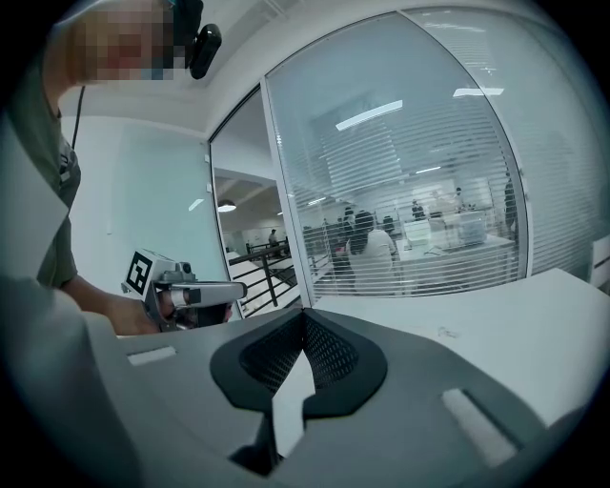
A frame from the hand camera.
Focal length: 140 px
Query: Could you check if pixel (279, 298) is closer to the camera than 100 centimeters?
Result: No
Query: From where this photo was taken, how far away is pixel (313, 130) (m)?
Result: Roughly 0.649 meters
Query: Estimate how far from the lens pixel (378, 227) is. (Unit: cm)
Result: Roughly 57.0 centimeters
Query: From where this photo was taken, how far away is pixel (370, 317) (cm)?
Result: Roughly 46.4 centimeters
